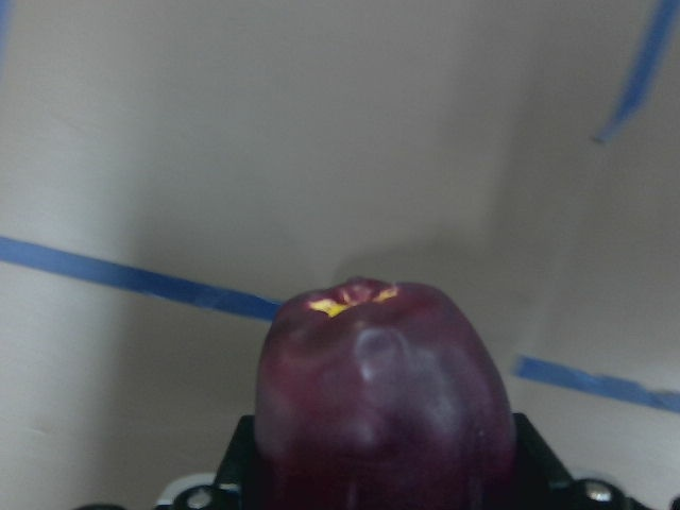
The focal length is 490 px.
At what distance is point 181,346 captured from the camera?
20.7 centimetres

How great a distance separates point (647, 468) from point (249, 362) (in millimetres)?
189

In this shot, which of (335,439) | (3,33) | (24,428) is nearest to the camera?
(335,439)

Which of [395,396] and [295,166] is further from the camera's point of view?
[295,166]

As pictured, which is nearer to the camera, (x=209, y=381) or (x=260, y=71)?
(x=260, y=71)

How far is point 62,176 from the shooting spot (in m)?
0.192

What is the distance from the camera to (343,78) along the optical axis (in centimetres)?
19.0

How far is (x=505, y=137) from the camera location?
0.646 feet

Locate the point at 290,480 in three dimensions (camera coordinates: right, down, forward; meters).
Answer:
(-0.015, 0.066, 0.146)

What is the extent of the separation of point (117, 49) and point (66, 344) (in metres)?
0.120

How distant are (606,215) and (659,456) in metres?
0.117

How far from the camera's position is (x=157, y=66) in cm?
18.6

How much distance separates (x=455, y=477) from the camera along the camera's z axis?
0.146m

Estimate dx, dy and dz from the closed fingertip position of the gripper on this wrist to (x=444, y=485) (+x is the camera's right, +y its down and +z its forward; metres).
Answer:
(0.018, 0.010, -0.015)

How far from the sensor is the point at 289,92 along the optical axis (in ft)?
0.624

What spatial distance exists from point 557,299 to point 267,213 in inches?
5.02

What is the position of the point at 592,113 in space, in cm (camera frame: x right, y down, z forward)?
(10.0, -5.8, 19.7)

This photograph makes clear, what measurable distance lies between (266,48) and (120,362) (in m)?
0.141

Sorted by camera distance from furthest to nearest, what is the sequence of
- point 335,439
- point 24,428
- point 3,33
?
point 24,428 → point 3,33 → point 335,439

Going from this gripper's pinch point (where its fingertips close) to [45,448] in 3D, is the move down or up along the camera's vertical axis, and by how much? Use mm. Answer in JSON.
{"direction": "down", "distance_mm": 26}

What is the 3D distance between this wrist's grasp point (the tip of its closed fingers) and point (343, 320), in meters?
0.040

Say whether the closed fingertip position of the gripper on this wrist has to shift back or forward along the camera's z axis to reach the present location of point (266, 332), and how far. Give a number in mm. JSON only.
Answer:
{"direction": "forward", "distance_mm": 46}

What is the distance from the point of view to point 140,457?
0.215 m

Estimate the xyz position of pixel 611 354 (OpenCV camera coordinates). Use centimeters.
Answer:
(11.8, 4.3, 21.6)

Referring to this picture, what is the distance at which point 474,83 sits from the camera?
19.3 cm

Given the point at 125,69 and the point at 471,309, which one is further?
the point at 471,309

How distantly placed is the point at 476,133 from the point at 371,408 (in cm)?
11.4
